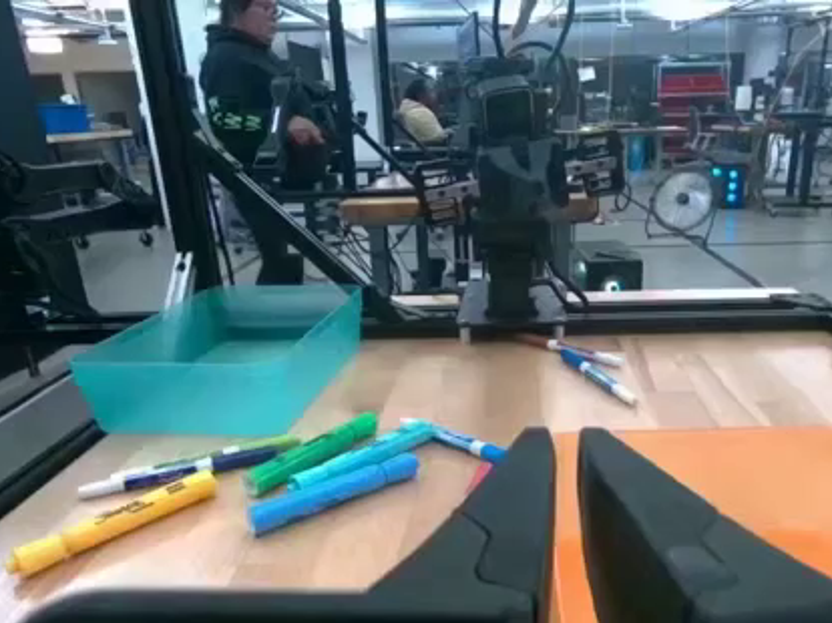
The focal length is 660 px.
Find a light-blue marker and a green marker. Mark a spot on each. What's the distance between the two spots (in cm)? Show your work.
Light-blue marker: pixel (302, 503), depth ≈ 41.1 cm
Green marker: pixel (270, 475), depth ≈ 44.8 cm
Offset across the image ≈ 3.5 cm
Depth offset = 44.8 − 41.1 = 3.7 cm
Straight-line distance = √(offset across the image² + depth offset²) = √(3.5² + 3.7²) = 5.1 cm
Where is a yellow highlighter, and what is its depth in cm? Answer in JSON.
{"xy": [185, 491], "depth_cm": 43.0}
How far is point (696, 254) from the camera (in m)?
3.786
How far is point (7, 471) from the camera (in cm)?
48.1
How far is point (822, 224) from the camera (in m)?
4.425
